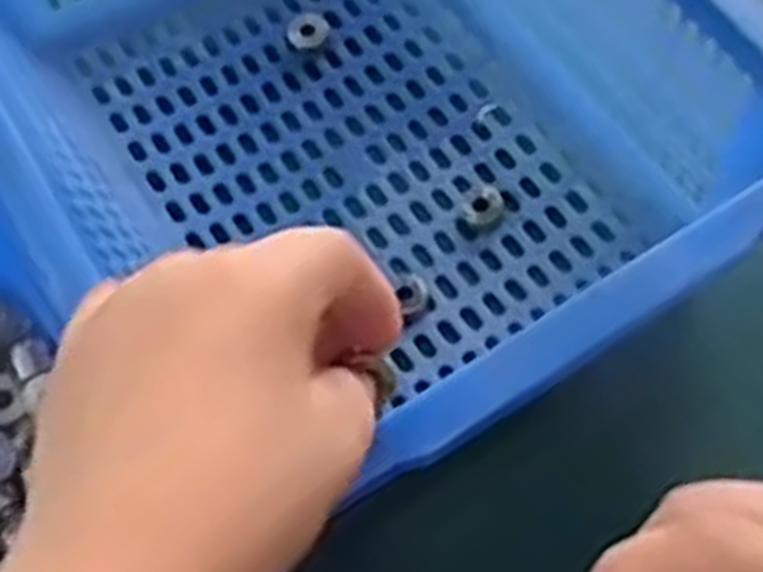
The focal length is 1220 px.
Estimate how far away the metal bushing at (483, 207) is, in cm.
55.5
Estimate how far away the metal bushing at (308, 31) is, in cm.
60.5
